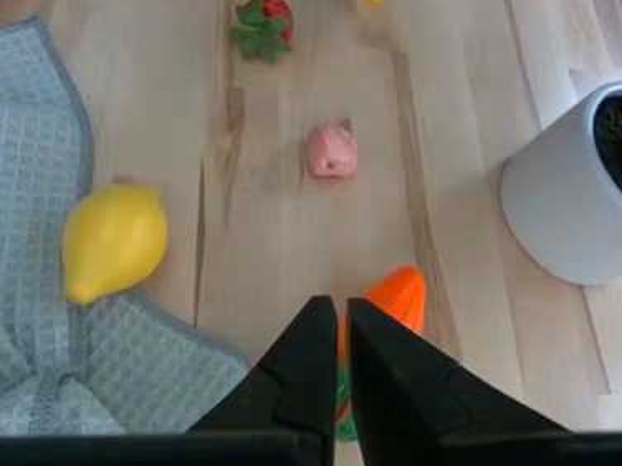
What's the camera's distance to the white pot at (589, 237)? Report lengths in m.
The white pot at (589, 237) sits about 0.284 metres away.
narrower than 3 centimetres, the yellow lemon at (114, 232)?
No.
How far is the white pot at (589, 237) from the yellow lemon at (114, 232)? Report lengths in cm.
23.7 centimetres
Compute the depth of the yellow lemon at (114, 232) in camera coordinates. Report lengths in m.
It's 0.222 metres away.
